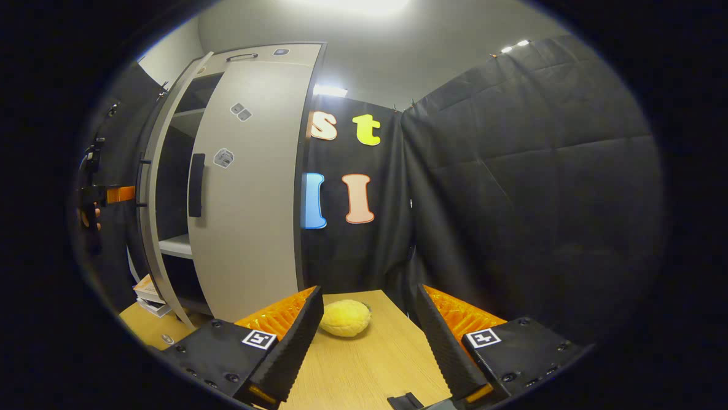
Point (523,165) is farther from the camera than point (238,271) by 16.6 centimeters.
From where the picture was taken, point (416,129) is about 113.9 centimeters away.
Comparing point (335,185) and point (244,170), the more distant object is point (335,185).
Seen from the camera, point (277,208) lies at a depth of 39.8 centimeters.
